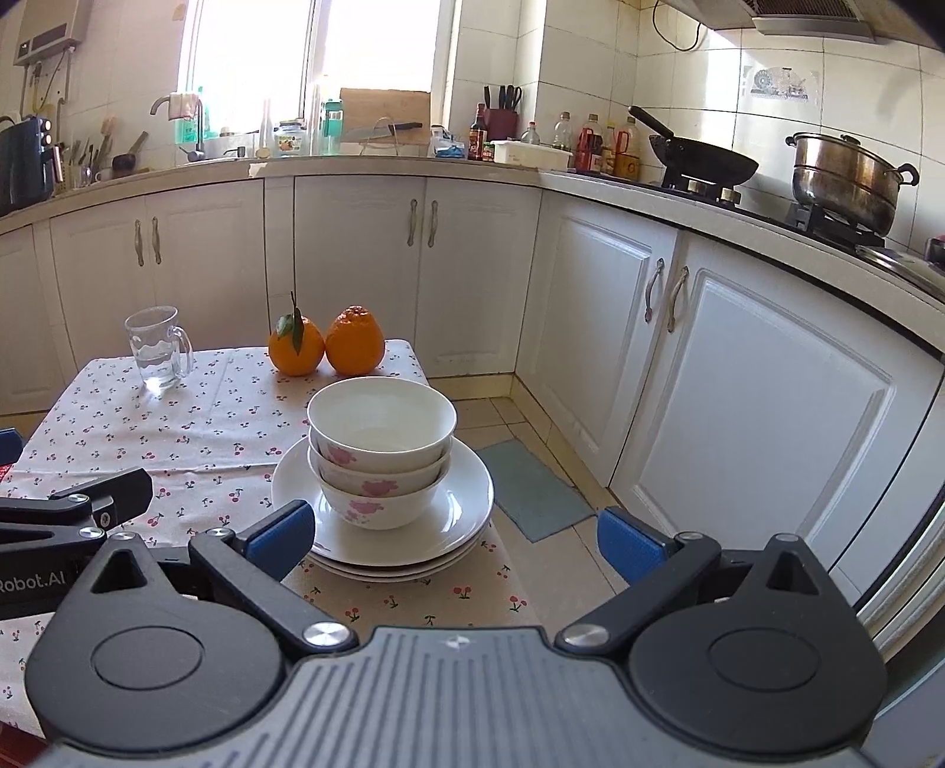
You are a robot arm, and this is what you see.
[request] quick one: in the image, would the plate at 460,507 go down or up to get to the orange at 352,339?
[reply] Up.
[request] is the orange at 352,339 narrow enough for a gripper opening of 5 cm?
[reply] No.
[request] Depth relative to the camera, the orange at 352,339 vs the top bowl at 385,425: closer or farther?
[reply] Farther.
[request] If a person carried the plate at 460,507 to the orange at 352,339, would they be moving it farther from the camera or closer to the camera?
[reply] Farther.
